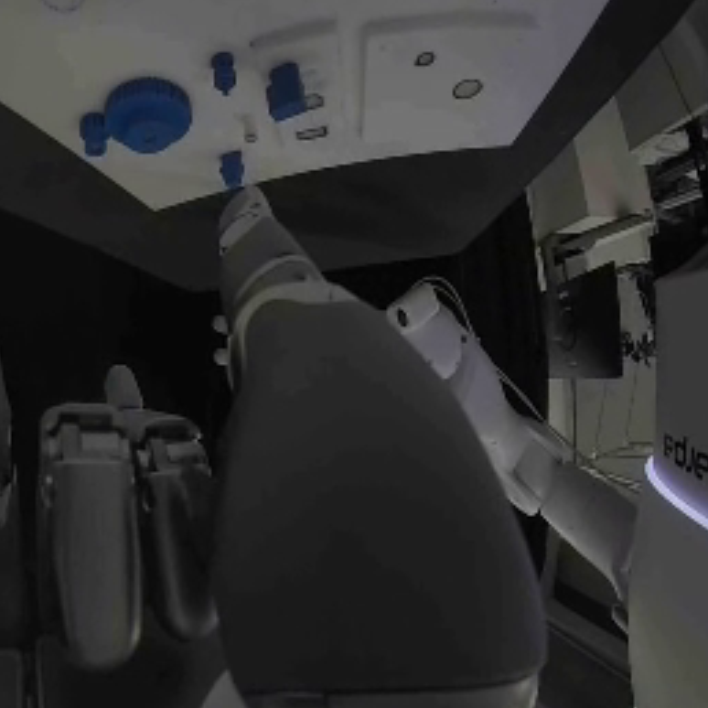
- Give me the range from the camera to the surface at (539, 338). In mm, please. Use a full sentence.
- Relative to the camera, the surface at (539, 338) sits at a depth of 1551 millimetres.
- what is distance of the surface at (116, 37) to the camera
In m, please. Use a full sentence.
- From the lens, the surface at (116, 37) is about 0.144 metres away.
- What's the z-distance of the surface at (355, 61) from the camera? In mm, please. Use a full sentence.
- The estimated depth of the surface at (355, 61) from the camera is 221 millimetres.
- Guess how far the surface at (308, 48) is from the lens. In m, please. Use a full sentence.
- The distance between the lens and the surface at (308, 48) is 0.195 metres.
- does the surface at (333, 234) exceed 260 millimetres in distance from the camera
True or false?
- true
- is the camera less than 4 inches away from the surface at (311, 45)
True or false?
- false
